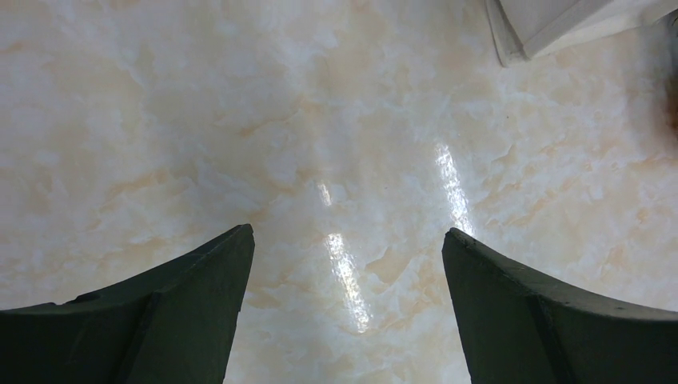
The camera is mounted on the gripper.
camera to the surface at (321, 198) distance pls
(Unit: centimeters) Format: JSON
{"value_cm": 29.7}
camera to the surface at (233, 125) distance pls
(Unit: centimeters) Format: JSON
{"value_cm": 28.4}
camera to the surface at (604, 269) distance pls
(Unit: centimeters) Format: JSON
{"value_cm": 33.7}
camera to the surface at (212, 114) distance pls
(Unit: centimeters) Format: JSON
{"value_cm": 28.2}
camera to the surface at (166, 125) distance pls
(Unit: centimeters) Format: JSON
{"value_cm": 27.7}
